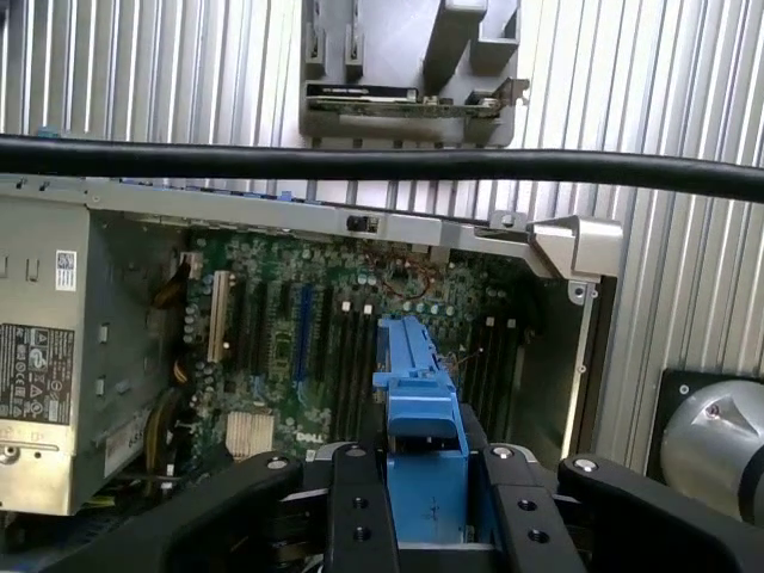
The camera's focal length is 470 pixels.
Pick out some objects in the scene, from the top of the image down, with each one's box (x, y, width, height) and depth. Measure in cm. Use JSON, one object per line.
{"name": "metal power supply", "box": [0, 197, 178, 318], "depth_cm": 31.0}
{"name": "green expansion card", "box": [184, 230, 360, 227], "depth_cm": 45.6}
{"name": "round silver metal device", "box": [660, 380, 104, 146], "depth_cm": 44.8}
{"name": "round silver metal device", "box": [574, 458, 24, 15], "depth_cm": 10.4}

